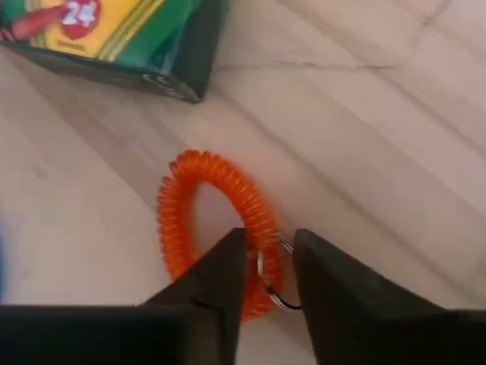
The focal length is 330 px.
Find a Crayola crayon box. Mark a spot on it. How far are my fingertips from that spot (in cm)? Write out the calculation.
Where the fingertips would meet: pixel (276, 241), depth ~ 10.9 cm
Crayola crayon box: pixel (137, 44), depth ~ 9.9 cm
Ahead = object depth - fingertip depth = 9.9 - 10.9 = -1.0 cm
Right of the fingertips ~ -4.3 cm
Down from the fingertips ~ -6.1 cm
Distance = sqrt(ahead**2 + right**2 + down**2) = sqrt((-1.0)**2 + (-4.3)**2 + (-6.1)**2) = 7.5 cm
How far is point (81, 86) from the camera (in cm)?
13.5
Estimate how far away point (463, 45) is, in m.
0.103
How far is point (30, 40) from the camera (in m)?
0.108
